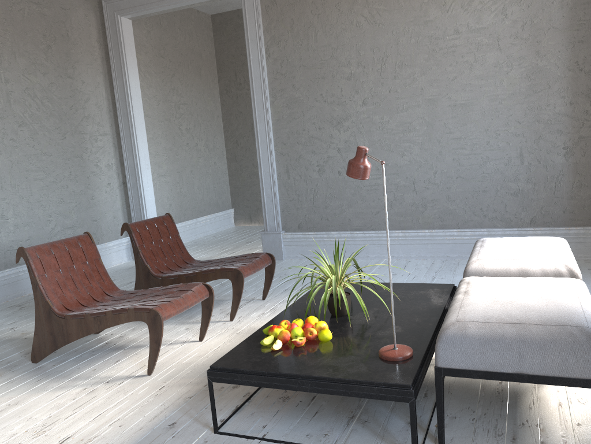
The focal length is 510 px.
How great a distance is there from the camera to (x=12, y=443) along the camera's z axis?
219 centimetres

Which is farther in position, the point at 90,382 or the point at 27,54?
the point at 27,54

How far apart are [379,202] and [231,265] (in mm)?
1839

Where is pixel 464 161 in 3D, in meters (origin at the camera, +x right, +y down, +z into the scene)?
(1.33, -0.54, 4.61)

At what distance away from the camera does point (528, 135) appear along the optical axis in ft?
14.4

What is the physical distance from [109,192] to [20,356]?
295cm

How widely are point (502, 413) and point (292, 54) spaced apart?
3.95m

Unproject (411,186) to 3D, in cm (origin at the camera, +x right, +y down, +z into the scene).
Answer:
(89, -34, 483)

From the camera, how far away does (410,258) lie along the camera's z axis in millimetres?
4920

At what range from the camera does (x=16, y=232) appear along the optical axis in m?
4.77

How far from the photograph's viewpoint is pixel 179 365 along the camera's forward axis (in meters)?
2.87

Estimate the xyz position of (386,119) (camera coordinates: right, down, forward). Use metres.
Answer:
(0.65, -0.96, 4.81)

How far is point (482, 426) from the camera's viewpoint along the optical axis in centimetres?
201

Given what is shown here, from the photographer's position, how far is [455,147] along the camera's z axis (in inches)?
182

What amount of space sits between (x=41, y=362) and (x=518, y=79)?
13.6 feet

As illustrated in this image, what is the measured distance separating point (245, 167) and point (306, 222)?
312 centimetres

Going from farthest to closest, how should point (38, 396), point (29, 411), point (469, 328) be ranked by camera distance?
point (38, 396), point (29, 411), point (469, 328)

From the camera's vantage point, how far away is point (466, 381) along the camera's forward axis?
2.39 m

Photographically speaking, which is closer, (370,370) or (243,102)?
(370,370)

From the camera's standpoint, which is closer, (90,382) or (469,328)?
(469,328)

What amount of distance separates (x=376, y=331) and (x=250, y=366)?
1.99 ft

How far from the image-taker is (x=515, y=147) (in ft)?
14.6

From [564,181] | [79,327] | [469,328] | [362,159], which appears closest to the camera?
[469,328]
